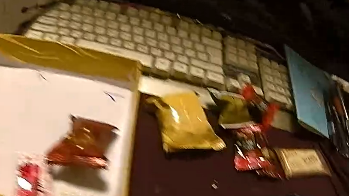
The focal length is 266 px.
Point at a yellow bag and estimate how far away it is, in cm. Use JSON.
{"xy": [186, 121], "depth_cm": 26.9}
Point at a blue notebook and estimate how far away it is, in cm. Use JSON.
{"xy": [309, 90], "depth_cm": 38.7}
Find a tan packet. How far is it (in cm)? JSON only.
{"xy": [304, 160], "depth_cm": 30.6}
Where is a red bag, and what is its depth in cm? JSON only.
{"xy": [81, 143], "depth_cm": 20.1}
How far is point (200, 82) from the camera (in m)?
0.346
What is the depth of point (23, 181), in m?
0.181
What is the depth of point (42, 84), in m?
0.278
